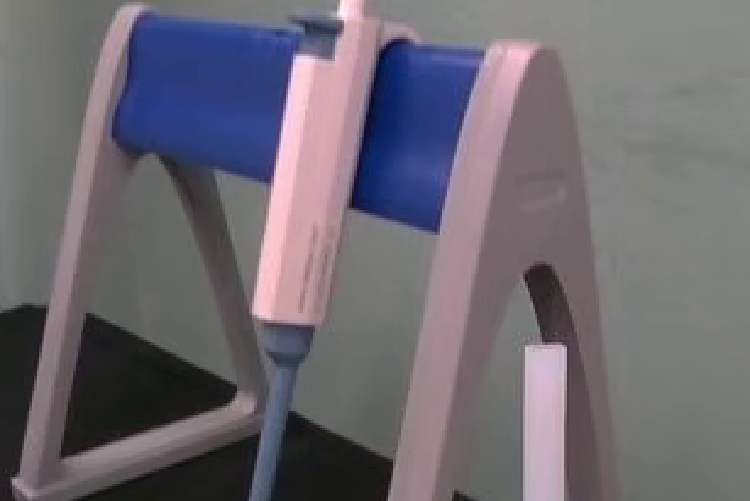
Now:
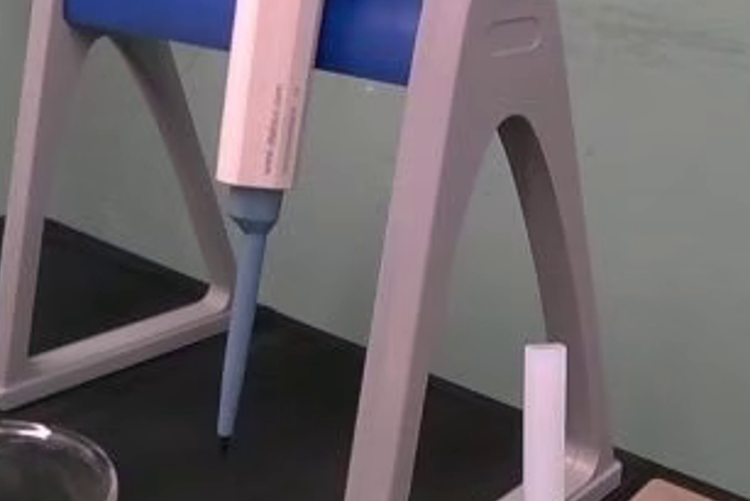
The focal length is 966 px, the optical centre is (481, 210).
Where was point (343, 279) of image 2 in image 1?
[370, 380]
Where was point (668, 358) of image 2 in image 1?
[688, 470]
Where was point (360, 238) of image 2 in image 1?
[385, 335]
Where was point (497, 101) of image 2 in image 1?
[523, 251]
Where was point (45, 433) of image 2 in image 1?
out of view
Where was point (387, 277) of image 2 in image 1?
[411, 418]
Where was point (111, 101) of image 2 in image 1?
[148, 188]
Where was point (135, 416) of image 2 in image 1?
out of view
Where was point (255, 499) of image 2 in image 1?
out of view
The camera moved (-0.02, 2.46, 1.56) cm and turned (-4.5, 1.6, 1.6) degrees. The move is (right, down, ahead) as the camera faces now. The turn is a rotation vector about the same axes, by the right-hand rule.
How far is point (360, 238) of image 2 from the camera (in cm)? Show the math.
In image 1: (385, 335)
Lens distortion: small
Corrected for the turn = (385, 335) rotated by (4.5, -1.6, -1.6) degrees = (361, 262)
Disparity in y = 262 - 238 = 24 px
Pixels from centre = 262 - 210 = 52 px
Depth = (focal length * move down - pixels from centre * move ahead) / disparity = (966 * 2.46 - 52 * 1.56) / 24 = (2376.36 - 81.12) / 24 = 2295.24 / 24 = 95.6 cm
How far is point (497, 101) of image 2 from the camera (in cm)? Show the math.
In image 1: (523, 251)
Lens distortion: small
Corrected for the turn = (523, 251) rotated by (4.5, -1.6, -1.6) degrees = (496, 174)
Disparity in y = 174 - 101 = 73 px
Pixels from centre = 174 - 210 = -36 px
Depth = (focal length * move down - pixels from centre * move ahead) / disparity = (966 * 2.46 - (-36) * 1.56) / 73 = (2376.36 - (-56.16)) / 73 = 2432.52 / 73 = 33.3 cm
